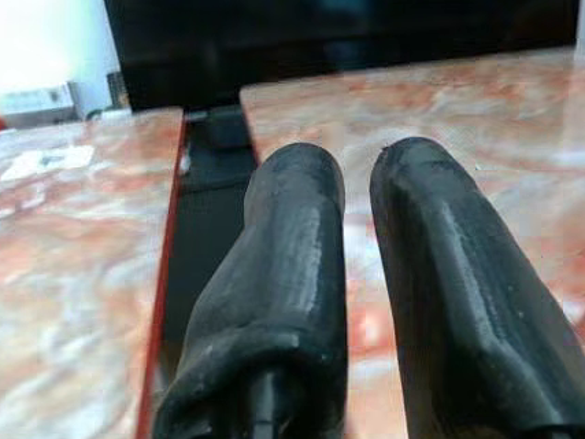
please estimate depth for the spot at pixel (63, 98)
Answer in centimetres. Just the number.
131.9

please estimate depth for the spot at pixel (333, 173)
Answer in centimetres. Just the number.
9.4

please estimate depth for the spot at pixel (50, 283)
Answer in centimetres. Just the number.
43.6

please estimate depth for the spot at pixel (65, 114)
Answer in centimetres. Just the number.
135.3

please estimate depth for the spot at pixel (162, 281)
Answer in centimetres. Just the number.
42.2

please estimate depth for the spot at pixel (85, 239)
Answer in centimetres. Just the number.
50.1

